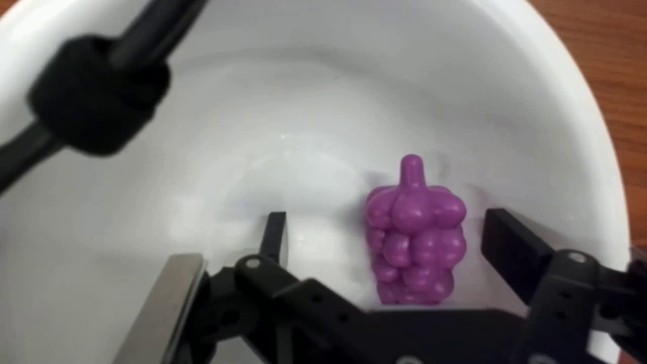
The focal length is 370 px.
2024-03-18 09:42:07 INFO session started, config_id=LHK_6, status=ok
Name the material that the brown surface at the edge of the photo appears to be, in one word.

Wood

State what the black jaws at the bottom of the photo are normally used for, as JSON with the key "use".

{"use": "gripping and picking up objects"}

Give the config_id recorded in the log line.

LHK_6

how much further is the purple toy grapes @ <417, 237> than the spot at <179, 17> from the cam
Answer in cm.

7.9 cm.

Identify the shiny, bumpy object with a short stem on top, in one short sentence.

It is a purple toy bunch of grapes.

